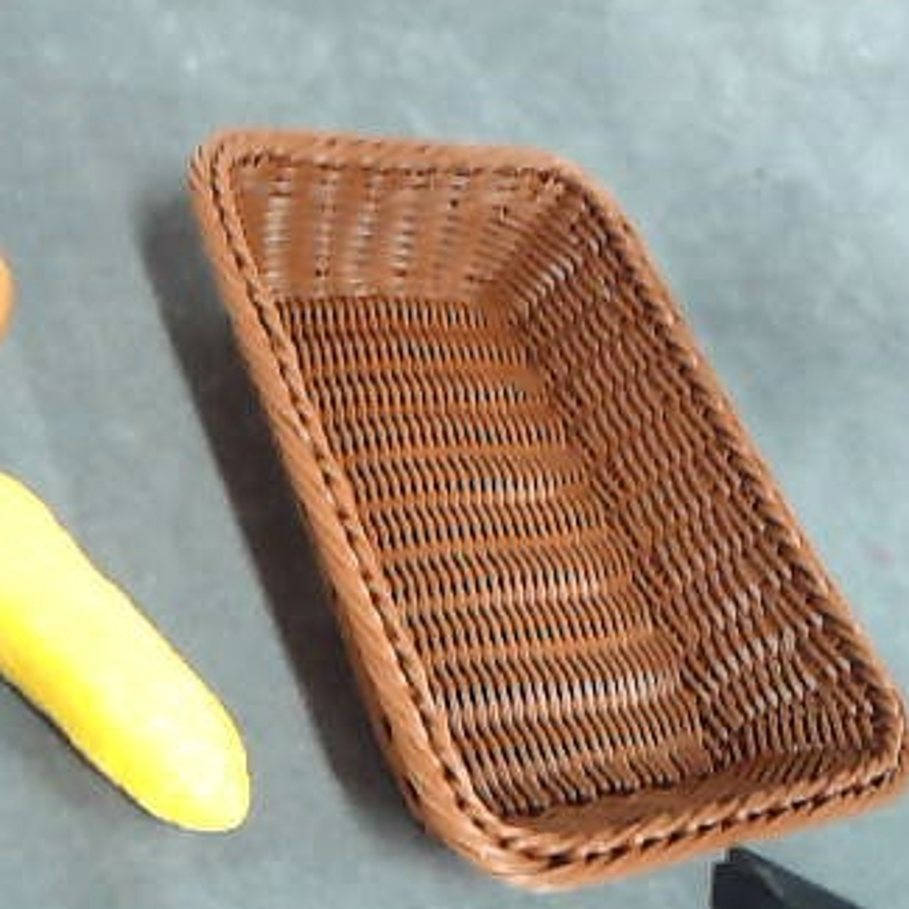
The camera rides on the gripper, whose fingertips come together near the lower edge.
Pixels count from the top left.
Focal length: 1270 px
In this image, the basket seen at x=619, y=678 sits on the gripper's right.
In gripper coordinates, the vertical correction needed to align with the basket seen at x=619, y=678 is 105 mm down.
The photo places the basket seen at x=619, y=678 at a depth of 468 mm.
